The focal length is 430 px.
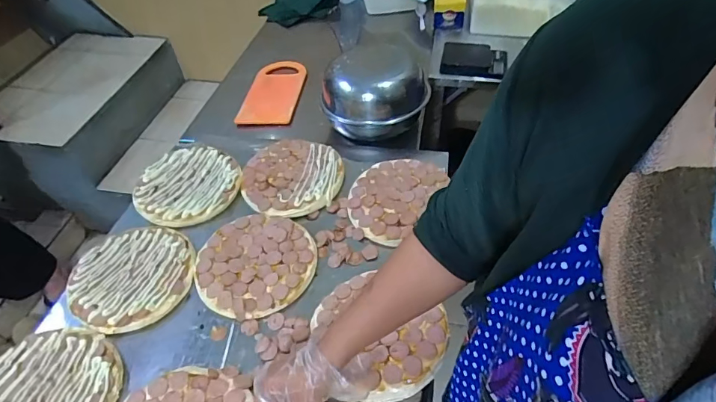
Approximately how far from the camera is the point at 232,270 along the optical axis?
718mm

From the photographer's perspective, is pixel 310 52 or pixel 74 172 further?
pixel 74 172

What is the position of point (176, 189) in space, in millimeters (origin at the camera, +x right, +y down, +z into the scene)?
(-360, -23, 856)

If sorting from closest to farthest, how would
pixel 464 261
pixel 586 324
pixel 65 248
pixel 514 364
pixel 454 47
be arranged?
pixel 586 324 → pixel 514 364 → pixel 464 261 → pixel 454 47 → pixel 65 248

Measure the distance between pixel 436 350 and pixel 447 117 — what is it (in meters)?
1.606

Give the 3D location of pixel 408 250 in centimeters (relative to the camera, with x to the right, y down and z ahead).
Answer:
(5.6, 5.5, 46.8)

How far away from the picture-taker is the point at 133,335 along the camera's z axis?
26.27 inches

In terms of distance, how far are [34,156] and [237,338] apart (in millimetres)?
1505

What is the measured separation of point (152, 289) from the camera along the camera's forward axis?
0.693 metres

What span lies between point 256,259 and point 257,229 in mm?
67

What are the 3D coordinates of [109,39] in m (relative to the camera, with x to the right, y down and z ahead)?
(-1.218, -0.791, 2.130)

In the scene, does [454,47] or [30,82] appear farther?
[30,82]

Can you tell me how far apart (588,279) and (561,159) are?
0.065 m

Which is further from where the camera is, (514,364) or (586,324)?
(514,364)

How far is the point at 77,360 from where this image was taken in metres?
0.621

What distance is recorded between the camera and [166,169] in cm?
88.4

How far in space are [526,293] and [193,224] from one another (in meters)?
0.686

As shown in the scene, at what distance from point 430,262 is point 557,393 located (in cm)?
25.3

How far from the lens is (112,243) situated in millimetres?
761

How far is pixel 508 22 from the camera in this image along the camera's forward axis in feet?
4.293

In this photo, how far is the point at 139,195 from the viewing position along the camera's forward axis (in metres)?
0.842

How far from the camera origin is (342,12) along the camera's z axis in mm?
1632

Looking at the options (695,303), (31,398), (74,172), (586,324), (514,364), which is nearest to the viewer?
(695,303)
